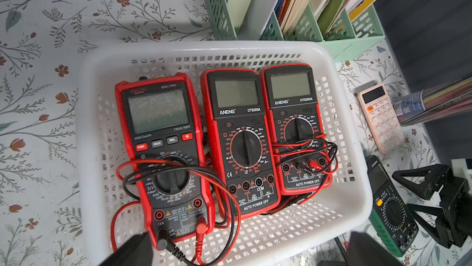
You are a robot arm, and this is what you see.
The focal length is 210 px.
(1) Would pulling the green multimeter at pixel [390, 218] toward the red-and-black multimeter at pixel [231, 89] mean dragging it to the left in the image?
Solution: yes
(2) Of the two upright gridlines in a rule-of-thirds overlay, which one, left or right, is more distant from the green multimeter at pixel [390, 218]?
Solution: left
